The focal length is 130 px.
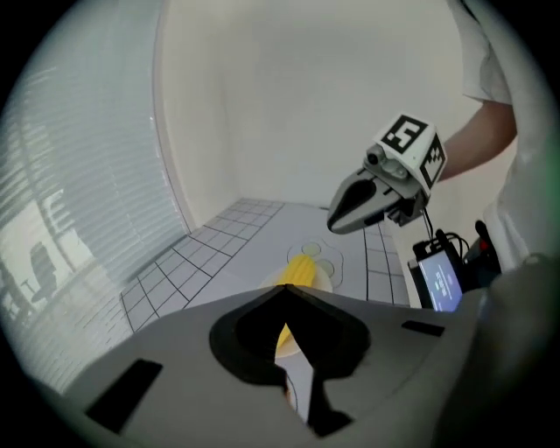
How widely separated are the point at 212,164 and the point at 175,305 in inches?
18.06

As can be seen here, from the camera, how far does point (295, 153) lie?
432 millimetres

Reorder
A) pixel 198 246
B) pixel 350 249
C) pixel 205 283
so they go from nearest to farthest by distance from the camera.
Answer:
pixel 205 283, pixel 350 249, pixel 198 246

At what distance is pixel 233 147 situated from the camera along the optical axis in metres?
0.51

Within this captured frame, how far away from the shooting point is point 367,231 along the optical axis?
1.135 feet

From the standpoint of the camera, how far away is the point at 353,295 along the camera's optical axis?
19.6 centimetres

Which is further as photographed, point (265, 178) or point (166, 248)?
point (265, 178)

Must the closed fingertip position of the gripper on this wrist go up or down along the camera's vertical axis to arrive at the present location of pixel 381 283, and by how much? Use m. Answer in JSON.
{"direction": "down", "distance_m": 0.064}

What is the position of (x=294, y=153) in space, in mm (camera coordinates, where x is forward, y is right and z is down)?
(433, 44, -244)

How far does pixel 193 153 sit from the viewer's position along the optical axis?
0.36m

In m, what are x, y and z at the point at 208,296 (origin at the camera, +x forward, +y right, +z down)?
(0.212, -0.139, 0.140)

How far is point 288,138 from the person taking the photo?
415mm

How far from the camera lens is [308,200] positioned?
1.635 feet

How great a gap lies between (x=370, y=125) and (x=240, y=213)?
21.13 inches

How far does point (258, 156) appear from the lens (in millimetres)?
488

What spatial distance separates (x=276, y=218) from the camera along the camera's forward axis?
0.45 m

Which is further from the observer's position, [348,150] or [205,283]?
[348,150]

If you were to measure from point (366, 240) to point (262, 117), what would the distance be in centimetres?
53.1

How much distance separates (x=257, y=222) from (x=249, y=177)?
0.24 meters

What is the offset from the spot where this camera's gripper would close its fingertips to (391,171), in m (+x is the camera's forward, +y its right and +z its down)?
(0.021, 0.129, -0.118)

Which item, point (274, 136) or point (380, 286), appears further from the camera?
point (274, 136)

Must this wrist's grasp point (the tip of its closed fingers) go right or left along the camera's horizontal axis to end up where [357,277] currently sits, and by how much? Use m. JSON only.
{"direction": "right", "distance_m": 0.138}

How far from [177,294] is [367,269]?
0.40 meters

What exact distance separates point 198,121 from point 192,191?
0.812 feet

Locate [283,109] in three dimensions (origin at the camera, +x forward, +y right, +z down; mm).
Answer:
(367, 6, -383)

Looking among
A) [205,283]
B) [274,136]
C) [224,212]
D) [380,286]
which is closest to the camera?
[380,286]

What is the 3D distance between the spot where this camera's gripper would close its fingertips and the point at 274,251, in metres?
0.20
